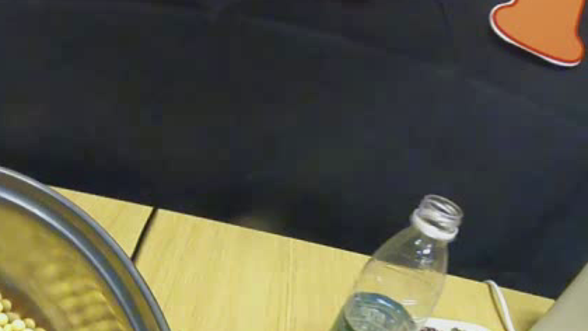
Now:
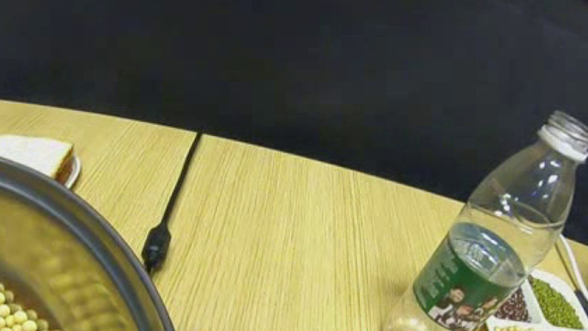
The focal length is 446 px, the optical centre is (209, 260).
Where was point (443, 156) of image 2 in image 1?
[376, 221]
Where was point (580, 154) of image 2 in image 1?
[447, 234]
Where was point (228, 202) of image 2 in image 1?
[176, 273]
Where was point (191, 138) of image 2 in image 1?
[147, 212]
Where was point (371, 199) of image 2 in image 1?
[305, 265]
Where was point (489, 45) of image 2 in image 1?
[422, 112]
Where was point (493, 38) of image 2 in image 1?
[426, 105]
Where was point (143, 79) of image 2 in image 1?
[104, 155]
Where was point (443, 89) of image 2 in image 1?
[378, 156]
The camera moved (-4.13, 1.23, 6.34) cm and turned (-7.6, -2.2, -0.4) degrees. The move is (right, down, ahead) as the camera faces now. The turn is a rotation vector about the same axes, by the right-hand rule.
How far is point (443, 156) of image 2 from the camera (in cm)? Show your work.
Match in image 1: (376, 221)
Lens distortion: too large to triangulate
Estimated depth ≈ 54.9 cm
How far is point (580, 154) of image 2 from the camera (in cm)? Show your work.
Match in image 1: (447, 234)
Lens distortion: too large to triangulate
Estimated depth ≈ 18.0 cm
